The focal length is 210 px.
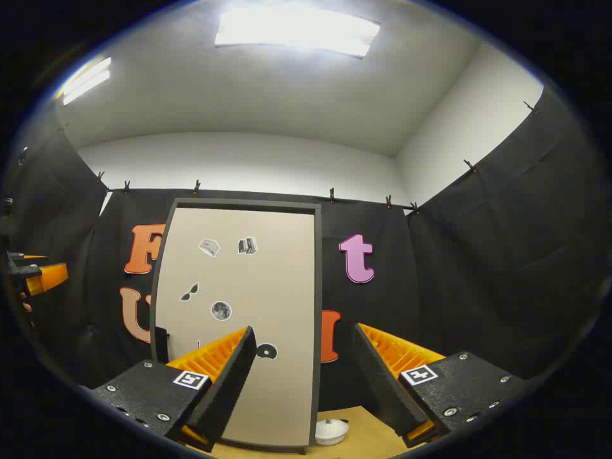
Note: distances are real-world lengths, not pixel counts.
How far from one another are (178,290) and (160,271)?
0.068 m

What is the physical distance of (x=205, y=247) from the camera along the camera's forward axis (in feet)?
1.427

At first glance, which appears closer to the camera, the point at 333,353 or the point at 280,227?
the point at 280,227

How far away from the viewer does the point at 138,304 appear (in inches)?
23.77

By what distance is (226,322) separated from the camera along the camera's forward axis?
367mm

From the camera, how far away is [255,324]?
374mm

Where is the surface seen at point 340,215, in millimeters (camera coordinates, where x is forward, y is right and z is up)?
(1113, 189, 90)

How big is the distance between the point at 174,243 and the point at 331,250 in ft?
2.409

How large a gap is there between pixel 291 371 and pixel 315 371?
0.170 feet

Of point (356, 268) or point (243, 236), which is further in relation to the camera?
point (356, 268)

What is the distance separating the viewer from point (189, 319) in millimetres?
355

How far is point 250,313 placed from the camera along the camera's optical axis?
38.3 centimetres

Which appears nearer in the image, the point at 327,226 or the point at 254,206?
the point at 254,206

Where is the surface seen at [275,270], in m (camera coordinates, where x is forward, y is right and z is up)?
(0.433, -0.066, -0.102)

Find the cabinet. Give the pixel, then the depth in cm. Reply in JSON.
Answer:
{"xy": [238, 319], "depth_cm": 37.5}

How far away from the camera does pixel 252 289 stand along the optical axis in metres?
0.408

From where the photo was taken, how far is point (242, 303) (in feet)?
1.285

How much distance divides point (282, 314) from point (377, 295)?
2.215 ft
